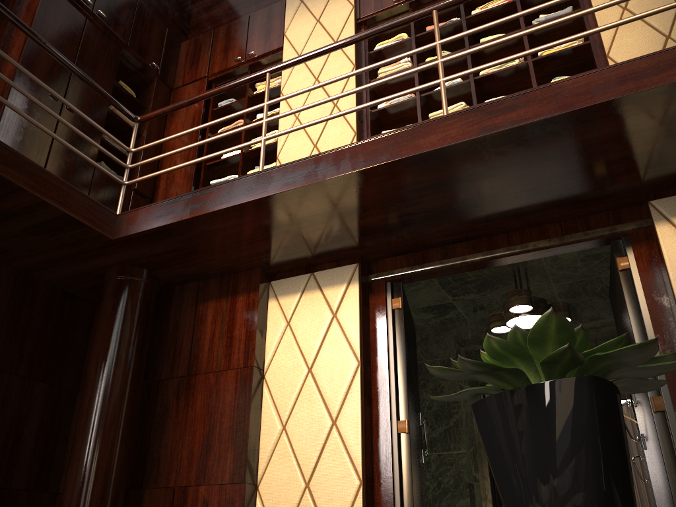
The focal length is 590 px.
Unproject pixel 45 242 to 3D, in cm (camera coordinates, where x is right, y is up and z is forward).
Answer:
(-162, 6, 326)

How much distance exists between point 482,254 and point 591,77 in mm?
1108

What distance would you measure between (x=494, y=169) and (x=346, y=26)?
216cm

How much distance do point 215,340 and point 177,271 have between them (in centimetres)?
50

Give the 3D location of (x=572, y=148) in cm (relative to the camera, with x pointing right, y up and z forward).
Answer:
(100, 45, 250)

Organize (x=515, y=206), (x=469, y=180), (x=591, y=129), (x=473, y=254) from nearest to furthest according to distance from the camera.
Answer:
(x=591, y=129)
(x=469, y=180)
(x=515, y=206)
(x=473, y=254)

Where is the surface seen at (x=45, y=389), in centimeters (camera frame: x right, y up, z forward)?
(-178, -83, 357)

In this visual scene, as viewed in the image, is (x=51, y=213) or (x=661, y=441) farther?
(x=51, y=213)

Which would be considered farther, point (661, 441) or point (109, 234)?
point (109, 234)

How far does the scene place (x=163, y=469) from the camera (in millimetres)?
3237

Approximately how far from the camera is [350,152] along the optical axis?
2.72 meters

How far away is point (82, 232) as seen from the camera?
3150 millimetres

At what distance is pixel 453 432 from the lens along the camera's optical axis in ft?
14.1

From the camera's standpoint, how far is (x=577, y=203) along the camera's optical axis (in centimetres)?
289

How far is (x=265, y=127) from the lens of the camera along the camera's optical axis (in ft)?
10.2

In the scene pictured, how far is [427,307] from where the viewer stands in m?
4.37

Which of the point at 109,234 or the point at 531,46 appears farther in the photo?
the point at 531,46

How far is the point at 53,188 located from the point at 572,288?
3.29 meters

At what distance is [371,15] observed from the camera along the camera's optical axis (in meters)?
4.28

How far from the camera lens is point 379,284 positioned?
3376mm

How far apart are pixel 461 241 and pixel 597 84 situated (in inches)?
46.2

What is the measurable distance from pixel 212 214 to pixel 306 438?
1249mm

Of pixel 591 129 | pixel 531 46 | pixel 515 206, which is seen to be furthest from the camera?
pixel 531 46
